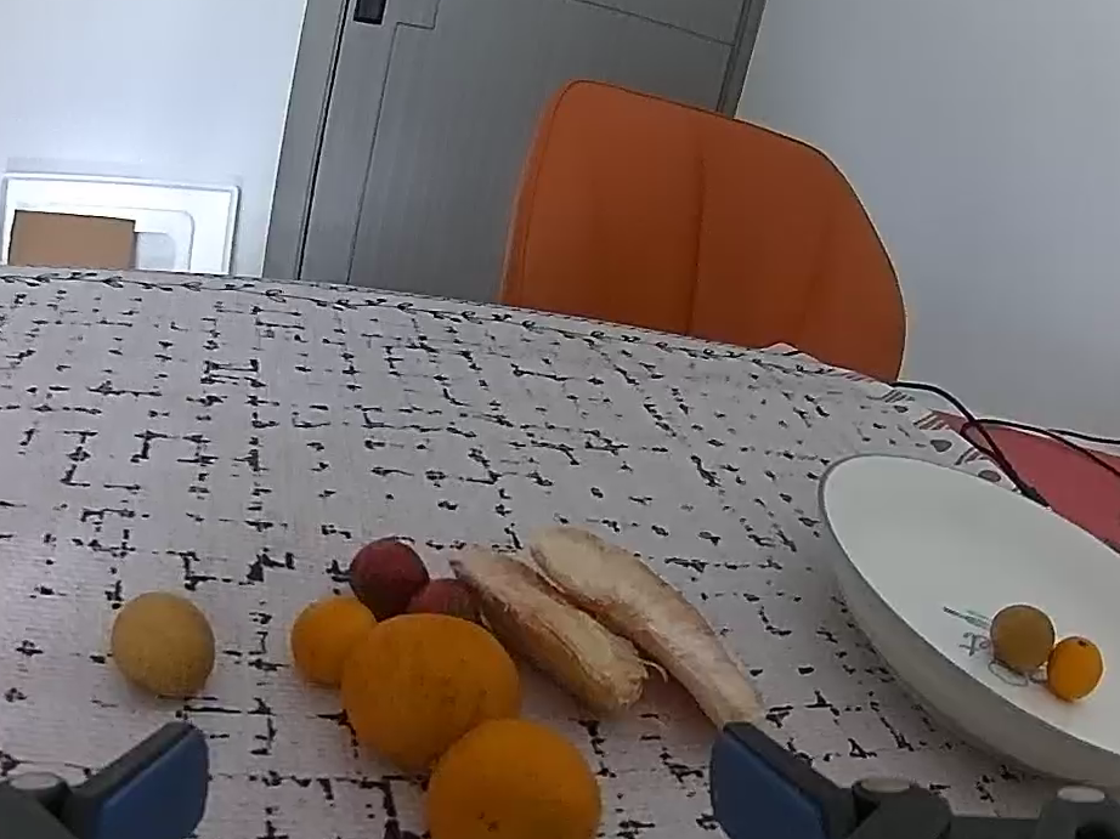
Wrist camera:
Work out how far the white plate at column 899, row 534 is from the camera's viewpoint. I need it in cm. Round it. It's roughly 36 centimetres from the lens.
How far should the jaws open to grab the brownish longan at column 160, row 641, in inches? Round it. It's about 1 inch across.
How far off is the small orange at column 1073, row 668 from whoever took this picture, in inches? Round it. Maybe 12 inches.
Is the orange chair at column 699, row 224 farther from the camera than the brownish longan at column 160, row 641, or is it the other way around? The orange chair is the more distant one.
